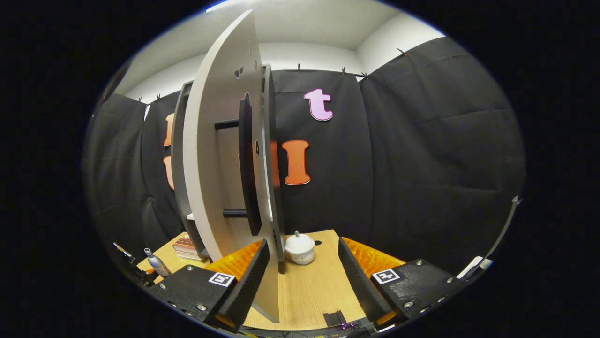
distance camera the surface at (268, 235)
A) 184 millimeters
B) 356 millimeters
C) 96 millimeters
D) 50 millimeters
Answer:
B) 356 millimeters
Does the surface at (386, 150) appear closer to the camera than the surface at (217, 96) in this picture?
A) No
B) Yes
Answer:
A) No
Looking from the camera, how much further away is the surface at (350, 72) than the surface at (243, 65)?
A) 789 millimeters
B) 1315 millimeters
C) 2193 millimeters
D) 473 millimeters
Answer:
A) 789 millimeters
When you look at this photo, can you tell me which of the two, the surface at (285, 199) or the surface at (272, 191), is positioned farther away from the camera that took it?
A) the surface at (285, 199)
B) the surface at (272, 191)
Answer:
A) the surface at (285, 199)
how far the surface at (268, 235) from the surface at (272, 191)
A) 139 millimeters
B) 76 millimeters
Answer:
A) 139 millimeters
Between the surface at (217, 96) and the surface at (350, 72), how far is it?
A) 609 millimeters
B) 1323 millimeters
Answer:
B) 1323 millimeters
